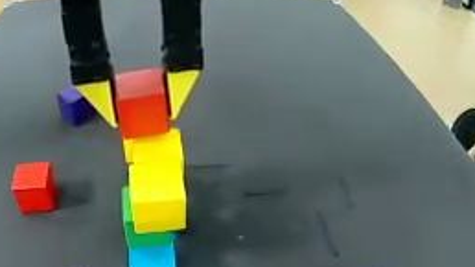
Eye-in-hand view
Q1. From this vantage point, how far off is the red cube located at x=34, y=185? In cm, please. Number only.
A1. 27.5

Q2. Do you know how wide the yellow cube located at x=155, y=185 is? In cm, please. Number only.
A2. 2.9

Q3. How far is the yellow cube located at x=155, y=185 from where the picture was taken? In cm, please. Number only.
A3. 21.3

